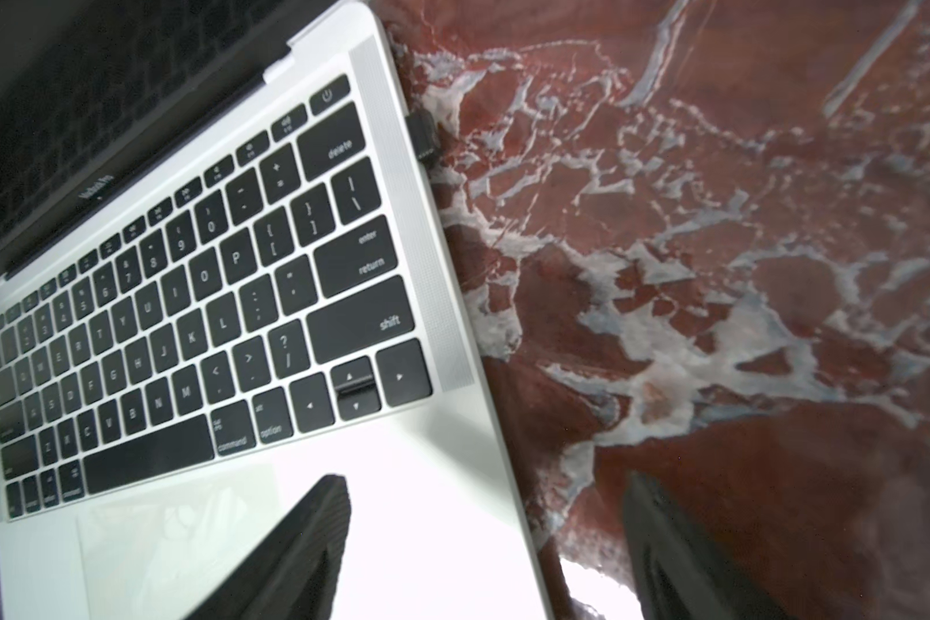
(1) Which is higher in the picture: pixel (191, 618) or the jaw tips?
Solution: The jaw tips.
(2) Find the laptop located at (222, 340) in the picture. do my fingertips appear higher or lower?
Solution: Lower.
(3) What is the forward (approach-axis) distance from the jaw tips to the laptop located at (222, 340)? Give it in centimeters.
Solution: 5.8
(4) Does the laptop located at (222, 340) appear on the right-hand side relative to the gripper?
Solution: Nope.
